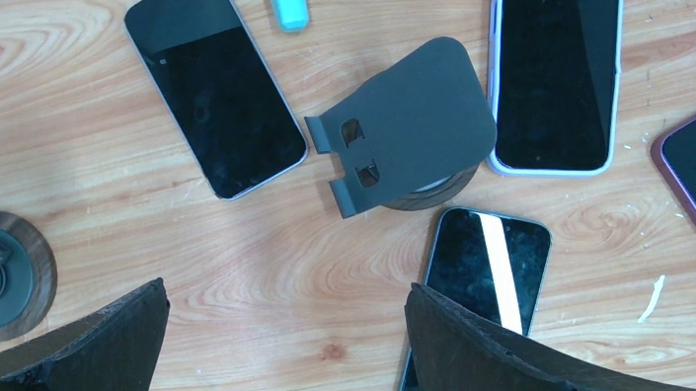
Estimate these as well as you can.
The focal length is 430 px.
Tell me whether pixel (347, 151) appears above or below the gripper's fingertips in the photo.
above
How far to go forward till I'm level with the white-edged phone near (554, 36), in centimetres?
18.3 cm
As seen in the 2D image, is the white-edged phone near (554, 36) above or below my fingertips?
above
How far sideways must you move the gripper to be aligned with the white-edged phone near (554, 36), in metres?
0.165 m to the right
